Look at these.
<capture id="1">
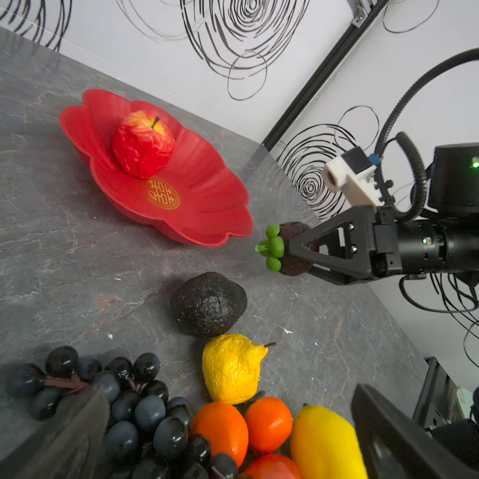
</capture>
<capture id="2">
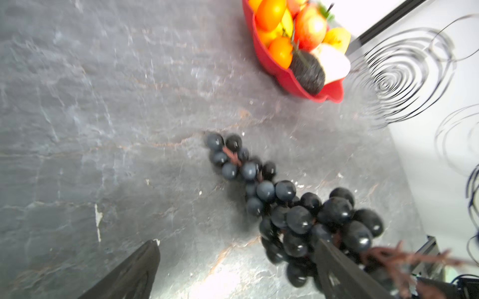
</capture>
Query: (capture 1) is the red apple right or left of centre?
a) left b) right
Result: a
